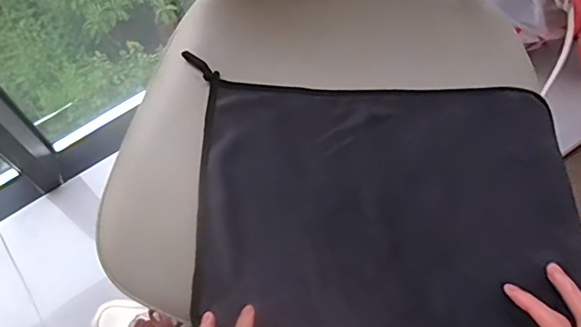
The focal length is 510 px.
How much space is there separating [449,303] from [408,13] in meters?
0.384

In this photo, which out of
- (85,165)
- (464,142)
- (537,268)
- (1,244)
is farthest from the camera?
(85,165)

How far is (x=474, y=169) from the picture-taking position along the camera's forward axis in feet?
1.721

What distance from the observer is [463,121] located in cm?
53.7

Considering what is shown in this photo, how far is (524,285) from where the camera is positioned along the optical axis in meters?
0.470

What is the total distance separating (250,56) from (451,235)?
0.329m

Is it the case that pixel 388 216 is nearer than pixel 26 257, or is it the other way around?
pixel 388 216

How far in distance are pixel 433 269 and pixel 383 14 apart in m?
0.355

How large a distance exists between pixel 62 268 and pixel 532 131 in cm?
81.3

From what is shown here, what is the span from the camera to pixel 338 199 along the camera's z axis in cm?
52.1

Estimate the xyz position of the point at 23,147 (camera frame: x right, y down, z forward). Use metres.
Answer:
(-0.459, -0.027, 0.829)

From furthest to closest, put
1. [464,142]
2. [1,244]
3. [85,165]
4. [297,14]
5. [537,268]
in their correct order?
[85,165] > [1,244] > [297,14] > [464,142] > [537,268]

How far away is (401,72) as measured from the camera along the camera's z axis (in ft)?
2.324

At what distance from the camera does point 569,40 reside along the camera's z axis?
0.932 m

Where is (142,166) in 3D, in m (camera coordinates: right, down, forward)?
(-0.160, 0.003, 0.532)

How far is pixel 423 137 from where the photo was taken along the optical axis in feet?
1.756

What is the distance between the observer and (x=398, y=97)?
55.8 cm

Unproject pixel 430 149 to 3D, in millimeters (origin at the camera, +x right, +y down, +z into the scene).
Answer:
(140, -15, 531)

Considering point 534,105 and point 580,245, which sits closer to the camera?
point 580,245

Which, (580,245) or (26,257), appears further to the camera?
(26,257)

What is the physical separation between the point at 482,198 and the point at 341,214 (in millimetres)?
136

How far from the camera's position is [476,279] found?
0.478 metres

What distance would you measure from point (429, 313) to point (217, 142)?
0.256m
